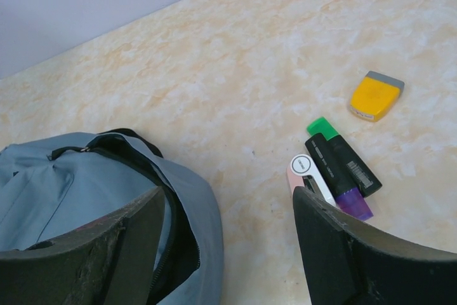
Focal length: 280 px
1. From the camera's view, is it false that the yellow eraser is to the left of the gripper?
yes
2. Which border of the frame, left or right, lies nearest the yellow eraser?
right
